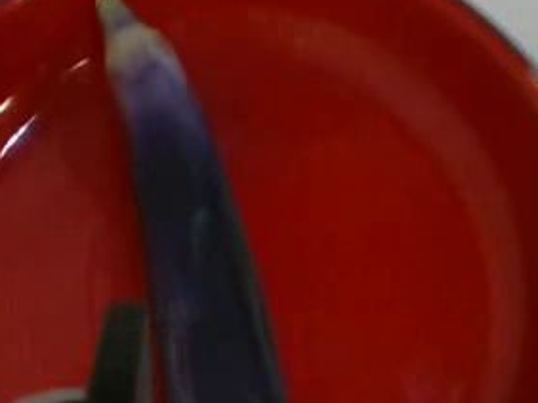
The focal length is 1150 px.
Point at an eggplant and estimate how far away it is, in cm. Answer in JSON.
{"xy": [227, 398], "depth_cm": 33.5}
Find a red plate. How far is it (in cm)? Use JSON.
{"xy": [418, 195], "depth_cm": 38.5}
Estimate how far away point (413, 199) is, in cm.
38.5
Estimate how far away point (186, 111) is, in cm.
37.4
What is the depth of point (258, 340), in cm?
34.3
